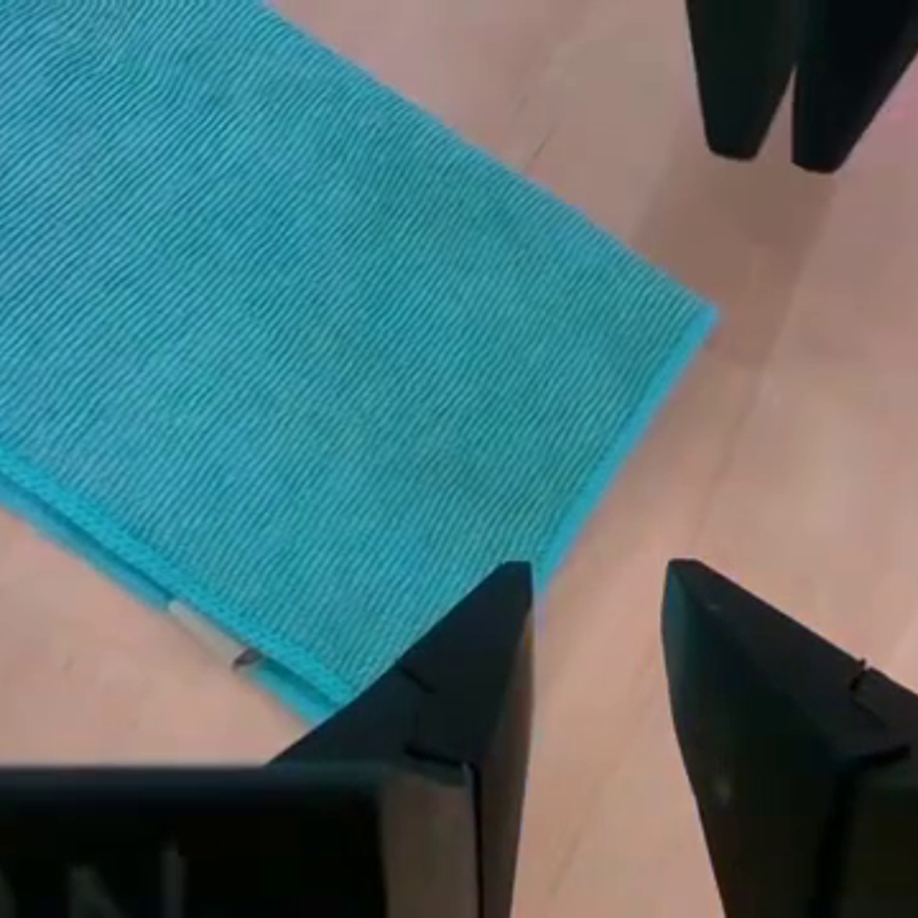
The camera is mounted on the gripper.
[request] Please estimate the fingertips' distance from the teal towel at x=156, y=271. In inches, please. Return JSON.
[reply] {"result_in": 6.0}
